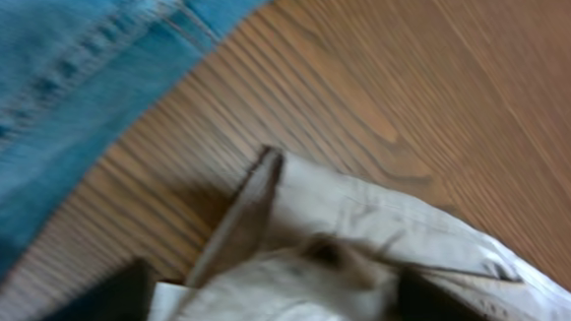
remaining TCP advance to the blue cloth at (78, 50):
4.2 cm.
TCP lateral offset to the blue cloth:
Left: 6.6 cm.
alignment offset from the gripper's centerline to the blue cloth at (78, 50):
Left: 6.6 cm / up: 5.9 cm.
